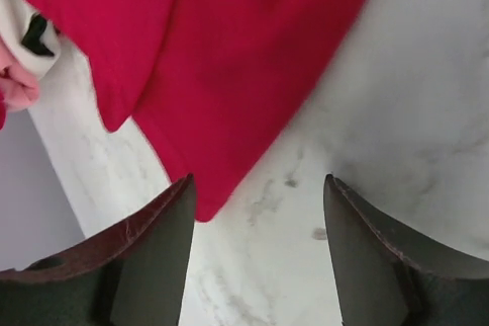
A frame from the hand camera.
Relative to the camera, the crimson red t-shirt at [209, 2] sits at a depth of 6.2 inches.
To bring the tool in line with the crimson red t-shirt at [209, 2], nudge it left.
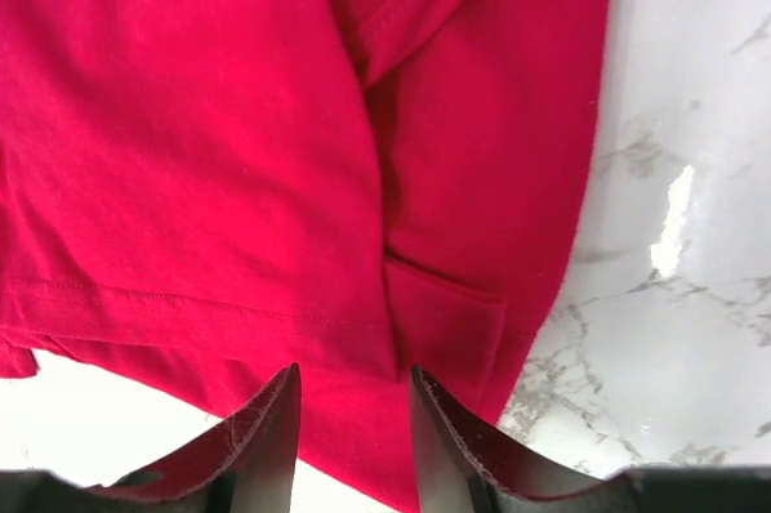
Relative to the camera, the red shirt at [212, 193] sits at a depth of 5.8 inches.
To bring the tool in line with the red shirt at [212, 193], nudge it left.
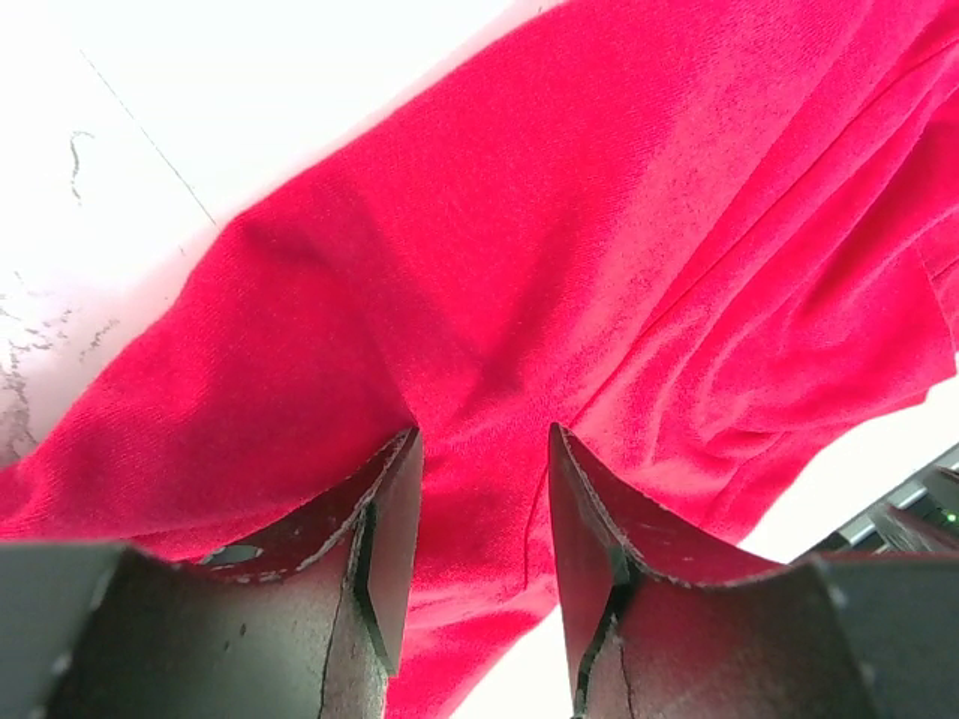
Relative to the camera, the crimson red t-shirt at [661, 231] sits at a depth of 5.5 inches.
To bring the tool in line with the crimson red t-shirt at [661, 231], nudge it right.
